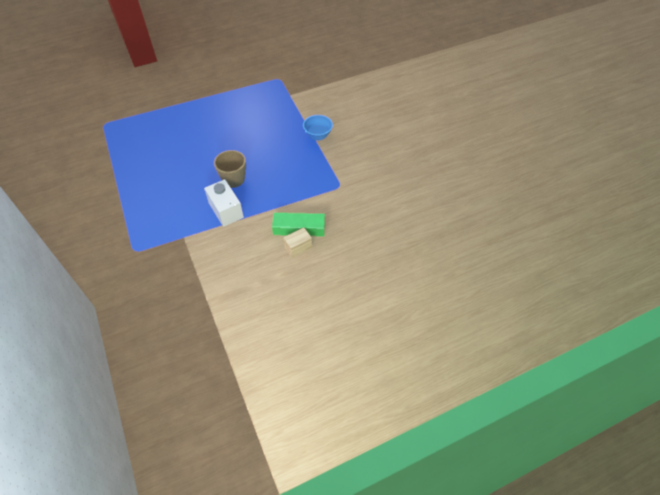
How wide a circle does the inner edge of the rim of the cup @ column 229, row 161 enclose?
approximately 6.4 cm
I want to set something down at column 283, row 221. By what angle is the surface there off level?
approximately 0 deg
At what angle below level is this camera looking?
approximately 55 deg
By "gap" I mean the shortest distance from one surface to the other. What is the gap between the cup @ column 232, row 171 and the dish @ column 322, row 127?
approximately 17.9 cm
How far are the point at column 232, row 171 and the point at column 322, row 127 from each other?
approximately 28.6 cm
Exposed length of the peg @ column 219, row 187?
approximately 0.9 cm
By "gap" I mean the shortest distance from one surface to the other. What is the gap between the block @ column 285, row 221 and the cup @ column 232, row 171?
approximately 12.7 cm
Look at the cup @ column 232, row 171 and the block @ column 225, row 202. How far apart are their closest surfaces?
approximately 1.2 cm
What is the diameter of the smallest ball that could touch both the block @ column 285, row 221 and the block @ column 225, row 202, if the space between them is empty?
approximately 7.1 cm
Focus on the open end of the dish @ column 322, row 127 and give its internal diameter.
approximately 6.8 cm
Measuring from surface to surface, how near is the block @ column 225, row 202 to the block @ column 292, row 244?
approximately 12.5 cm
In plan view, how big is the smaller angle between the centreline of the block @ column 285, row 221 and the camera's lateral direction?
approximately 2 deg
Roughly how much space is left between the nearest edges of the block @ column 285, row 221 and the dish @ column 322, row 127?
approximately 24.3 cm
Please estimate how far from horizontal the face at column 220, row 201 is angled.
approximately 1 deg
